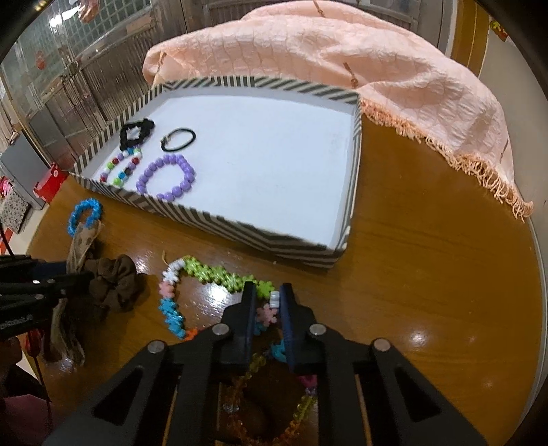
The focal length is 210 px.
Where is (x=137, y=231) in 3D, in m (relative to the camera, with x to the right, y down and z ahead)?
(-0.118, -0.003, 0.169)

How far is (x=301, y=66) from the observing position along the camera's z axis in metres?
0.259

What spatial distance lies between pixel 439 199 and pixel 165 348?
26.3cm

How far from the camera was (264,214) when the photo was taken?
165mm

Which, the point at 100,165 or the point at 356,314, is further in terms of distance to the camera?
the point at 100,165

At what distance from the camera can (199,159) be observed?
20.3 cm

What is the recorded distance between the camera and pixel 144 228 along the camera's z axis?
0.170 m

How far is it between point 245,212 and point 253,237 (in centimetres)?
4.1

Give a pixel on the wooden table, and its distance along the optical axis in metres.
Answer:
(428,292), 0.125 metres

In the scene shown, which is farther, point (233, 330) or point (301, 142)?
point (301, 142)

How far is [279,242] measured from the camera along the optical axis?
0.124 m

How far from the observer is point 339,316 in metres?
0.126

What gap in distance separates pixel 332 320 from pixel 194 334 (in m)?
0.092

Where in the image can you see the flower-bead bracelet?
[212, 271]

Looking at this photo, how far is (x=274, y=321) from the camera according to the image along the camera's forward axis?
12.3 cm

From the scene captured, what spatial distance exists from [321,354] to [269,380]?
63mm

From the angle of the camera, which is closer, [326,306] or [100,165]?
[326,306]

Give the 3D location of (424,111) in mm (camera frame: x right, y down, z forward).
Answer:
(244, -188, 209)

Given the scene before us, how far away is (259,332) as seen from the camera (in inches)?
4.75
